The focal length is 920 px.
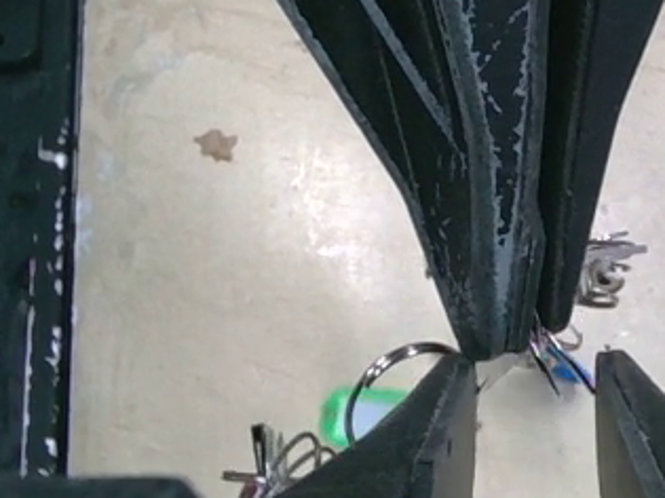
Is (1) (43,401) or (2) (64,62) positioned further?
(2) (64,62)

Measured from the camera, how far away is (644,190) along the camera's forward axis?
39.6cm

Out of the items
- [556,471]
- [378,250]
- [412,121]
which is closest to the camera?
[412,121]

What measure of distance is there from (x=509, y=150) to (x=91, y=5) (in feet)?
1.11

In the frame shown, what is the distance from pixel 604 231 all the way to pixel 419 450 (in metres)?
0.32

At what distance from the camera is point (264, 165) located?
0.39m

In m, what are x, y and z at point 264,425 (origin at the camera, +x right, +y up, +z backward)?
(-0.022, -0.064, -0.358)

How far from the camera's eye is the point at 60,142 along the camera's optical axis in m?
0.39

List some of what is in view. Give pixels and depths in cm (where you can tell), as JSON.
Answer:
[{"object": "keyring", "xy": [378, 378]}, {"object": "small blue-headed key", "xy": [566, 366], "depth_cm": 36.4}]

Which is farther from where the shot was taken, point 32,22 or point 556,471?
point 32,22

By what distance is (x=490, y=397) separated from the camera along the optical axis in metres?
0.36

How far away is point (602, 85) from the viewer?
0.377 feet

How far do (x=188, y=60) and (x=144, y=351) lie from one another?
12.5cm

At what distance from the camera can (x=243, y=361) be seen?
0.37 meters

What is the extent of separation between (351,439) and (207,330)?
0.225ft

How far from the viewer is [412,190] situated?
14.4 centimetres

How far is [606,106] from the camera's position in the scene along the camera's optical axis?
11.7cm

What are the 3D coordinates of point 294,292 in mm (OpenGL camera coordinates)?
(-13, -17, -376)
